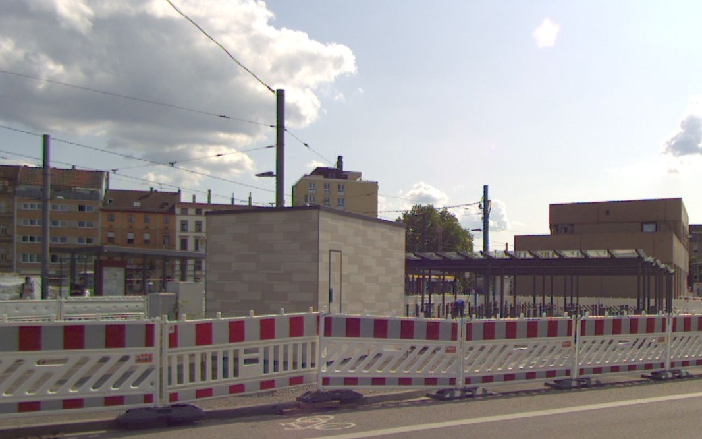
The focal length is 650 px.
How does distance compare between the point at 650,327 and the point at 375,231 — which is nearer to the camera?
the point at 650,327

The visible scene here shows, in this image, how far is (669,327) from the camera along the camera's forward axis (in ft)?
35.9

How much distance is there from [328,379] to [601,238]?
31.8 m

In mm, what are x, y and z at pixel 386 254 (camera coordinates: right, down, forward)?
(833, 772, 14682)

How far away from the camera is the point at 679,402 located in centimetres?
770

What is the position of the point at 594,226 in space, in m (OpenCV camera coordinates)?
(17.51, 0.45, 45.41)

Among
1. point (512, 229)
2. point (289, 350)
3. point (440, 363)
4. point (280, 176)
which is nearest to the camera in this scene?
point (289, 350)

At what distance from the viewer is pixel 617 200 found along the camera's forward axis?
44.8m

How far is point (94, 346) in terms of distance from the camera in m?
7.14

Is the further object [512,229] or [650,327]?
[512,229]

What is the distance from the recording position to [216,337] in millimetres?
7812

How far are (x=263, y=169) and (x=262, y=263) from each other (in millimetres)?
7656

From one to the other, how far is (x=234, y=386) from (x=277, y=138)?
12.8 meters

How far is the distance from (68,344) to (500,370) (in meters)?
5.84

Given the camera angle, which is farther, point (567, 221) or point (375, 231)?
point (567, 221)

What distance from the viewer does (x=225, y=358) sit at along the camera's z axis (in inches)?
509

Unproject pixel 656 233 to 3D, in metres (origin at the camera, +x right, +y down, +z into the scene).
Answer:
(17.11, 0.68, 35.08)

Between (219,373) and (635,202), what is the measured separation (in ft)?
129

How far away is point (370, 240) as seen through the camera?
45.6 ft

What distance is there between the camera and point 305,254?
12141 millimetres

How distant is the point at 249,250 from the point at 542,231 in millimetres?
28919

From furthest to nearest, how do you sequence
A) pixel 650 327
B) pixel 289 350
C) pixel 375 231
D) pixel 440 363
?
pixel 375 231, pixel 440 363, pixel 289 350, pixel 650 327

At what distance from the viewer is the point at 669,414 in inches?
279
